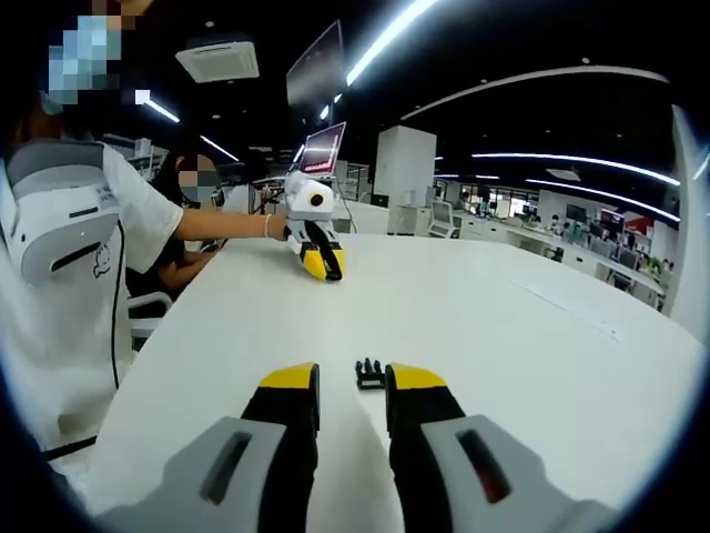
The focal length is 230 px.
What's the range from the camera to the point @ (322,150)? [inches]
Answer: The point @ (322,150) appears at a camera distance of 37.1 inches.
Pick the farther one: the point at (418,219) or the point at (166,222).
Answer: Out of the point at (418,219) and the point at (166,222), the one further from the camera is the point at (418,219).
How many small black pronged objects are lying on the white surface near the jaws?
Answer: Just one.
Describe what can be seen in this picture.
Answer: A gripper with yellow-tipped jaws reaches over a white table towards a small black pronged object, with another gripper held by a person at the left and a large open office behind.
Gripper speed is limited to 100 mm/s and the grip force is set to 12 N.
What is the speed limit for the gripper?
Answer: The gripper's speed limit is 100 mm/s.
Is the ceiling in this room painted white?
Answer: No, the ceiling is dark.
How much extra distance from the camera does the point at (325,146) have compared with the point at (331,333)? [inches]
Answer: The camera's distance to the point at (325,146) is greater than its distance to the point at (331,333) by 28.0 inches.
